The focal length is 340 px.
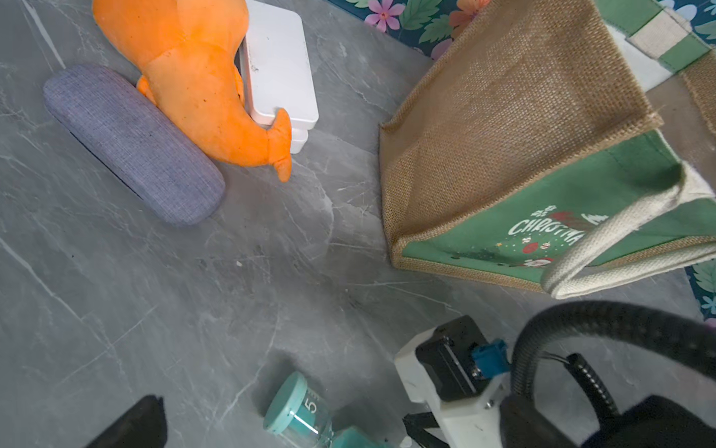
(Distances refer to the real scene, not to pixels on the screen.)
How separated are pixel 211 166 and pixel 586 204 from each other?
311 millimetres

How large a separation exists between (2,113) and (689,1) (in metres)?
0.83

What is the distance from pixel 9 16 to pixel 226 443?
39.4 cm

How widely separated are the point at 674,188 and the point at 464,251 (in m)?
0.18

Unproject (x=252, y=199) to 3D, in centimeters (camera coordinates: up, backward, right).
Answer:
(2.3, -32.9, -10.5)

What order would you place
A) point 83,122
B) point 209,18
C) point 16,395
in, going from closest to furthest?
1. point 16,395
2. point 83,122
3. point 209,18

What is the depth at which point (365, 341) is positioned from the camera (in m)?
0.33

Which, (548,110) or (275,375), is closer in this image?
(548,110)

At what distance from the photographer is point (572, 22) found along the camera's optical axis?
0.758 feet

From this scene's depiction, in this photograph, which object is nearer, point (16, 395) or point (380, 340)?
point (16, 395)

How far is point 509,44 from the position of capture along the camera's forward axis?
0.869 feet

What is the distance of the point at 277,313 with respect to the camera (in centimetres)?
30.0

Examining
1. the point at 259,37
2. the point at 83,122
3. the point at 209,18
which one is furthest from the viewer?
the point at 259,37

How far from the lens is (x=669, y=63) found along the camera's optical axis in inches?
14.69

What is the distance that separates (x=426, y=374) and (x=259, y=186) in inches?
9.02

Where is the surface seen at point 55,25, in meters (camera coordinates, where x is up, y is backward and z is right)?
(0.175, -0.300, -0.284)

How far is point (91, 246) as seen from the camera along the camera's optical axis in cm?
25.3

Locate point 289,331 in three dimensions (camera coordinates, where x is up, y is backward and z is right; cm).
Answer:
(-8.9, -30.0, -6.2)

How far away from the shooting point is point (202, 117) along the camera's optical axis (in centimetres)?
28.0

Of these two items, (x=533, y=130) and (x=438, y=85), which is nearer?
(x=533, y=130)

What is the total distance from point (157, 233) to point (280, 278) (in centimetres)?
11.0

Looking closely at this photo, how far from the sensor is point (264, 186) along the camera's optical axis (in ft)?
1.11

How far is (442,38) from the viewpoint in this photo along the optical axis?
0.56m
